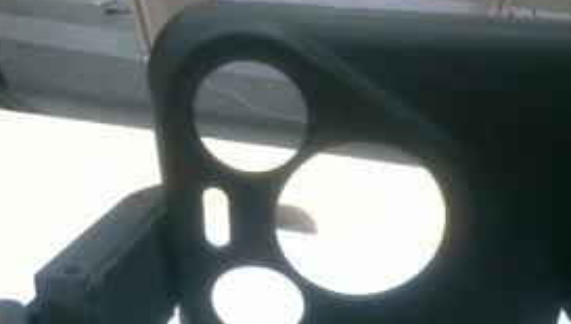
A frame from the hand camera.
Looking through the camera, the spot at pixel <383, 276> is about 25.1 cm away.
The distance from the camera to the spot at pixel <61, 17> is 193.6 cm.
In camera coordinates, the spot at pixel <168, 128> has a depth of 7.6 cm.
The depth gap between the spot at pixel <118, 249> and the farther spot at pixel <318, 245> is 19.9 cm.
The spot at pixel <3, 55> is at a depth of 172.1 cm.
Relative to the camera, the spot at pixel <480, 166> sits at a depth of 7.1 cm.
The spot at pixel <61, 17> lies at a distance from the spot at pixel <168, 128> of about 213.8 cm.
